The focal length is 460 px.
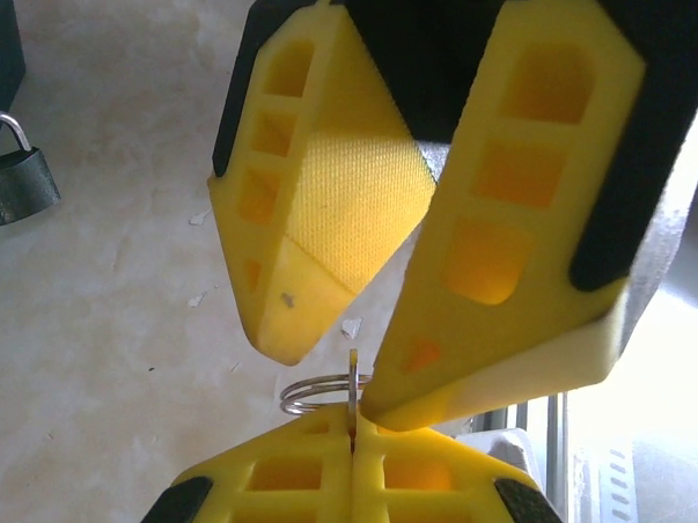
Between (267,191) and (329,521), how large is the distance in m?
0.058

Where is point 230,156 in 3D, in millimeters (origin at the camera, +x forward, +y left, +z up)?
(90, 23, 21)

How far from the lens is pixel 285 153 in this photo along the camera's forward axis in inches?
3.55

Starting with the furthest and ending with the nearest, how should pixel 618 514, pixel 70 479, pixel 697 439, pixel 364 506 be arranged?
pixel 697 439
pixel 618 514
pixel 70 479
pixel 364 506

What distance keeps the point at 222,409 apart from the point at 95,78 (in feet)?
0.712

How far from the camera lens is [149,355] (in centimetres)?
23.1

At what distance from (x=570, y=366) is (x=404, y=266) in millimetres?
272

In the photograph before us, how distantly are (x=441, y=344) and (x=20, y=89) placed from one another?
0.301 meters

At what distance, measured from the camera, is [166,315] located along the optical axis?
0.243 m

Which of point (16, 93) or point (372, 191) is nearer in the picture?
point (372, 191)

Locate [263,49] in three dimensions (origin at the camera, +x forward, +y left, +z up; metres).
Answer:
(0.088, 0.017, 0.041)

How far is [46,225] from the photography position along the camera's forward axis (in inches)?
9.22

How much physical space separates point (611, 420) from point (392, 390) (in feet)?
1.242

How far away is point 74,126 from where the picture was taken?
0.262 metres

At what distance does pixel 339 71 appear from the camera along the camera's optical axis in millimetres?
81

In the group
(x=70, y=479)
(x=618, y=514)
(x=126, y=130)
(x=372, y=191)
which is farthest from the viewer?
(x=618, y=514)

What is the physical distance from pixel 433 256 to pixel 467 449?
0.110 ft

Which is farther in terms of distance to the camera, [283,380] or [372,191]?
[283,380]

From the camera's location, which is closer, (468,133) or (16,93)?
(468,133)

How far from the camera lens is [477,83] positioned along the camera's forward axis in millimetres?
61

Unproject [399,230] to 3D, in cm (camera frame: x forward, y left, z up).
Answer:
(10.9, -1.2, 0.7)

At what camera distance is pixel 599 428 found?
352 mm

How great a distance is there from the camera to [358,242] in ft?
0.318
